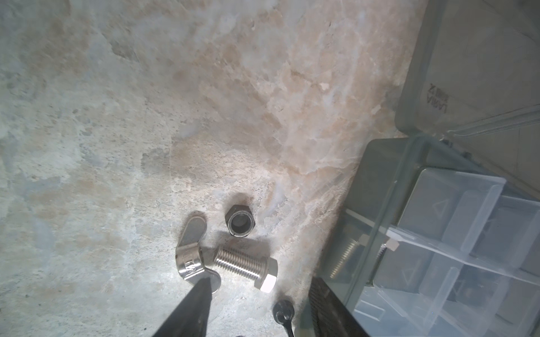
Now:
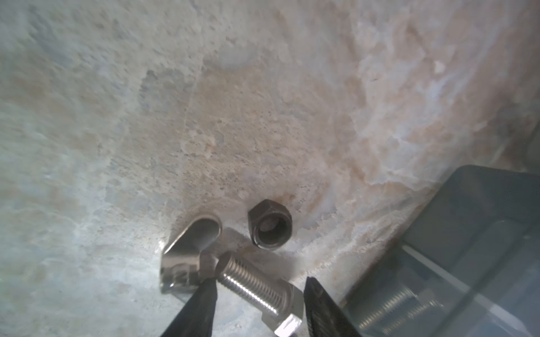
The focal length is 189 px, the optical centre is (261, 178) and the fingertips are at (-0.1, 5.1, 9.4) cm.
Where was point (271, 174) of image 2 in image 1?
[232, 188]
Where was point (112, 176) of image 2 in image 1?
[137, 217]
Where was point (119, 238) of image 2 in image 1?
[149, 254]
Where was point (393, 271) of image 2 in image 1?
[343, 230]
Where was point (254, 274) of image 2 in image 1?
[237, 255]
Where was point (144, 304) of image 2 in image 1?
[175, 295]
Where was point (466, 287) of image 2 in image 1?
[373, 224]
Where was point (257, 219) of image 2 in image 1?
[230, 219]
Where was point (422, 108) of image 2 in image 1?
[323, 114]
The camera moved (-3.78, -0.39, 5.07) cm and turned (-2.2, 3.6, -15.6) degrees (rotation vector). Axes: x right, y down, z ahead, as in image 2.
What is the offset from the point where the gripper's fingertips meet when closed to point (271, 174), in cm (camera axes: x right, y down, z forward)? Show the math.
Match in image 1: (232, 188)
Lens distortion: small
Without the rotation = (232, 188) rotated by (2.2, -3.6, 15.6) degrees = (219, 171)
Shift in x = 219 - 271 = -52 px
Pixels from centre = 219 - 261 = -42 px
Depth = (focal length · move right - pixels from centre · move ahead) / shift = (189 · (-3.78) - (-42) · 5.07) / (-52) = (-714.42 - (-212.94)) / (-52) = -501.48 / (-52) = 9.6 cm
Right of the camera = (x - centre x) · depth / focal length = (271 - 261) · 9.6 / 189 = 0.5 cm
Down from the camera = (y - centre y) · depth / focal length = (174 - 178) · 9.6 / 189 = -0.2 cm
Offset = (right, down, depth) - fingertips = (0.5, -0.2, 9.6) - (-0.1, 5.1, 9.4) = (0.6, -5.3, 0.2) cm
Is that point where the fingertips would close? no
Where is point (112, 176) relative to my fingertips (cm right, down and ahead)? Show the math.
Match in image 1: (137, 217)
Lens distortion: small
Without the rotation = (137, 217) rotated by (2.2, -3.6, 15.6) degrees = (115, 173)
Shift in x = 115 - 112 = 3 px, too small to triangulate
Estimated depth ≈ 8.1 cm
Right of the camera = (x - centre x) · depth / focal length = (112 - 261) · 8.1 / 189 = -6.4 cm
Down from the camera = (y - centre y) · depth / focal length = (176 - 178) · 8.1 / 189 = -0.1 cm
Offset = (right, down, depth) - fingertips = (-6.4, -0.1, 8.1) - (-0.1, 5.1, 9.4) = (-6.3, -5.2, -1.3) cm
Is that point where the fingertips would close? no
